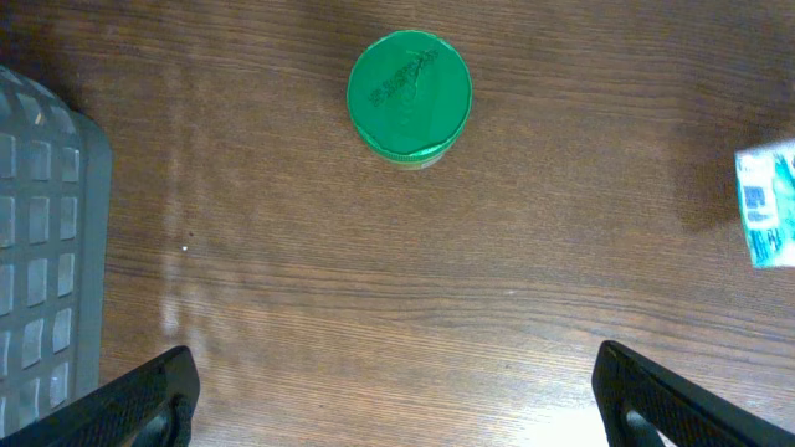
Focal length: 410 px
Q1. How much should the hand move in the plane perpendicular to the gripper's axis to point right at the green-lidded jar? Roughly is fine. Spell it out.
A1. right one centimetre, then up four centimetres

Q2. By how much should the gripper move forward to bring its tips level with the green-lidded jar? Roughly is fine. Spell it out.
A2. fifteen centimetres

